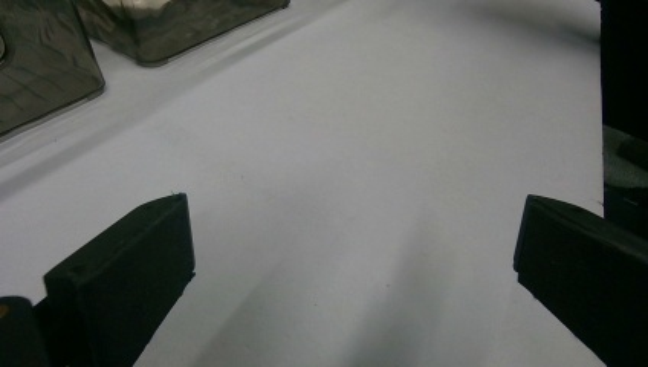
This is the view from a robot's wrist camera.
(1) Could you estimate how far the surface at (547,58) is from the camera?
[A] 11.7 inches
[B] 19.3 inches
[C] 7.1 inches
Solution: [A]
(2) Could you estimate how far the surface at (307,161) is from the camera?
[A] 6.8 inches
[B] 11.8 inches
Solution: [A]
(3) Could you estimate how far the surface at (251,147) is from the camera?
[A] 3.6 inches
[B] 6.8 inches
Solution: [B]
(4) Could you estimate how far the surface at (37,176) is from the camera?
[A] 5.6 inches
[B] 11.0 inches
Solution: [A]
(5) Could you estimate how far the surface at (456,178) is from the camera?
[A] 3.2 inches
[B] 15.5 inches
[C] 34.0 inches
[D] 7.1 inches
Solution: [D]
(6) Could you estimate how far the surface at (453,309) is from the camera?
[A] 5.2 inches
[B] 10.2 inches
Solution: [A]
